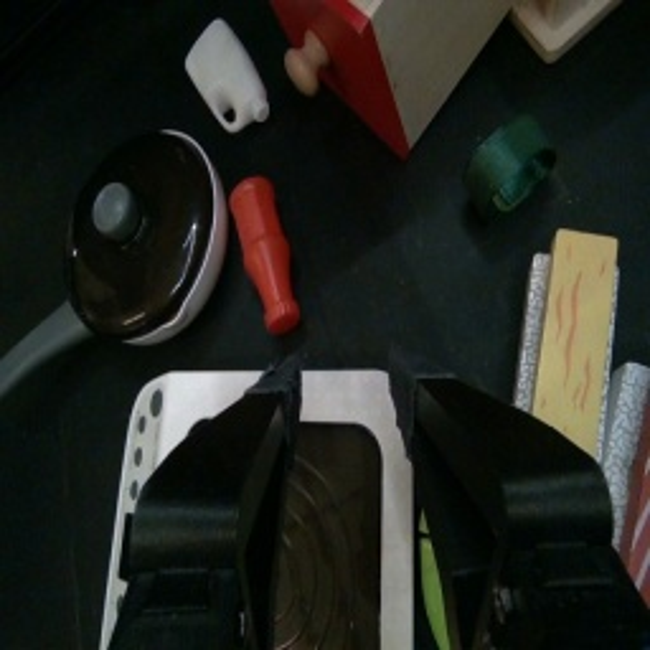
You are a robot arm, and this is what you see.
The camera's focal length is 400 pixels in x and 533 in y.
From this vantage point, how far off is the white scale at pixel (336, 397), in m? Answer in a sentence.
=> Seen from the camera, the white scale at pixel (336, 397) lies at a depth of 0.198 m.
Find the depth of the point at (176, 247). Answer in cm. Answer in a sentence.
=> The point at (176, 247) is at a depth of 23.7 cm.
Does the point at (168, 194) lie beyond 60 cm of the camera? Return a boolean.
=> False
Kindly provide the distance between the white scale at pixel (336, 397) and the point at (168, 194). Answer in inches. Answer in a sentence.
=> The distance from the white scale at pixel (336, 397) to the point at (168, 194) is 5.6 in.
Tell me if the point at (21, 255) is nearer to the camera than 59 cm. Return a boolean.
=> True
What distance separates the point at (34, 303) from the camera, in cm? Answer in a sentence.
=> The point at (34, 303) has a depth from the camera of 31.6 cm.
